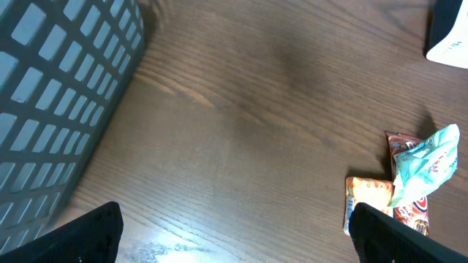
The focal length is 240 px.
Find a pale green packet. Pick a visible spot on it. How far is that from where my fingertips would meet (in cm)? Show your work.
Where the fingertips would meet: at (233, 215), depth ~ 9.5 cm
Pale green packet: at (426, 164), depth ~ 28.8 cm
Ahead = object depth - fingertip depth = 28.8 - 9.5 = 19.3 cm
Right of the fingertips ~ 23.5 cm
Down from the fingertips ~ 0.6 cm
Straight-line distance = sqrt(ahead**2 + right**2 + down**2) = sqrt(19.3**2 + 23.5**2 + 0.6**2) = 30.4 cm
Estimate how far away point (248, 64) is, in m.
0.356
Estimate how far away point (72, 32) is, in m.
0.189
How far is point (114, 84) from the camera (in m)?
0.293
